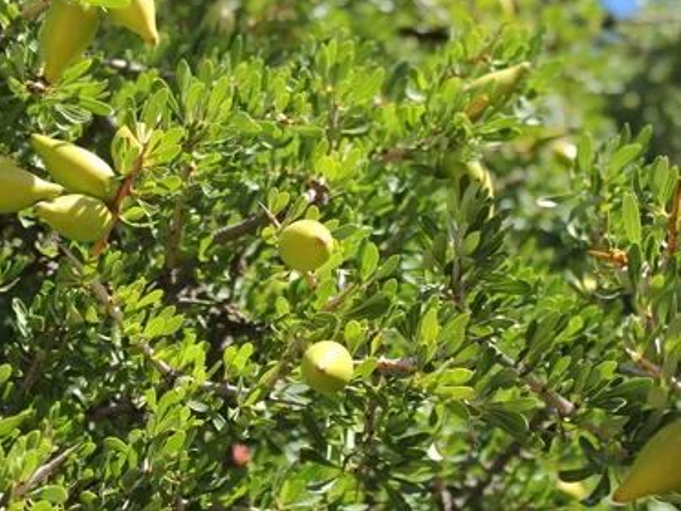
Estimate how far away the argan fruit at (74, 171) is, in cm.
88.3
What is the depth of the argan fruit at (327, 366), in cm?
86.1
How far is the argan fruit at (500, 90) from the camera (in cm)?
99.3
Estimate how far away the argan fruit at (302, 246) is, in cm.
88.8
